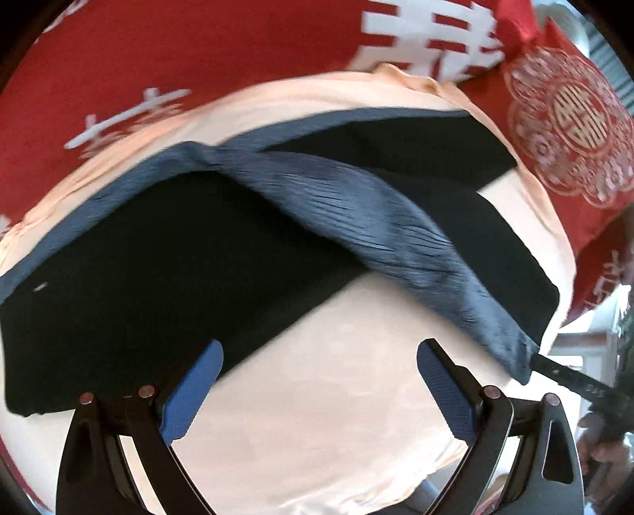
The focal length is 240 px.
Which of the spot at pixel 414,169 and the peach cloth seen at 340,428 is the camera farther from?
[1] the peach cloth seen at 340,428 [2] the spot at pixel 414,169
-> 2
camera to the spot at pixel 516,227 distance pls
[1] 12.1 cm [2] 25.3 cm
-> 2
what is distance of the spot at pixel 350,190 to the camera
[1] 61.1 cm [2] 16.3 cm [3] 31.5 cm
-> 2
